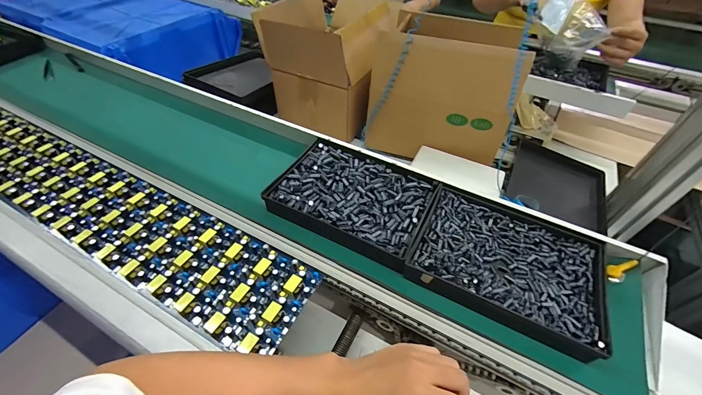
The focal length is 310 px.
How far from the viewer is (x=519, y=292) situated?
1.254 feet

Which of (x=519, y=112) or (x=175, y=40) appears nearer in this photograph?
(x=519, y=112)

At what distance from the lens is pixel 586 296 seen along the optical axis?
0.379 meters

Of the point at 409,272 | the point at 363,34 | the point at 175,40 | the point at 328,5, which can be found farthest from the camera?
the point at 328,5

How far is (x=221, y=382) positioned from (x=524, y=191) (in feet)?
2.200

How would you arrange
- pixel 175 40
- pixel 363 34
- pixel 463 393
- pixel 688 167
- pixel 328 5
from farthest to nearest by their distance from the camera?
pixel 328 5
pixel 175 40
pixel 363 34
pixel 688 167
pixel 463 393

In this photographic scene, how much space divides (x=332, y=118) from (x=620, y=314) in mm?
622

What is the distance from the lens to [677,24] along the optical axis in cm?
80.6

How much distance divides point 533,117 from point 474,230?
42.2 centimetres

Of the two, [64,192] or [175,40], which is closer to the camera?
[64,192]

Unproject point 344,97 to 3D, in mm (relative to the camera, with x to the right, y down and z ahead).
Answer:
(-14, -223, 686)

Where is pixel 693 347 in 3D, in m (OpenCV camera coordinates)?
(0.543, 0.238, 0.489)

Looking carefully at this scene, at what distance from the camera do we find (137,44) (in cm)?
80.2

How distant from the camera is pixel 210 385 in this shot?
280 millimetres

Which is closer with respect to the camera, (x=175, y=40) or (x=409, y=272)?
(x=409, y=272)

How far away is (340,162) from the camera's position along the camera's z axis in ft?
1.710

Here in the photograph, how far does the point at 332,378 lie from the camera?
29.7cm

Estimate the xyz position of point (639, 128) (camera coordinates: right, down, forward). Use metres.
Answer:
(0.847, -0.204, 0.907)

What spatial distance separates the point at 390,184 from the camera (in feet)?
1.621

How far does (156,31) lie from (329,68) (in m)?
0.521

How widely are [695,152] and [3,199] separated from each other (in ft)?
3.511

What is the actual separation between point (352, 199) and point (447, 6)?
116.5cm

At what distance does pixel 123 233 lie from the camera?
1.443 ft
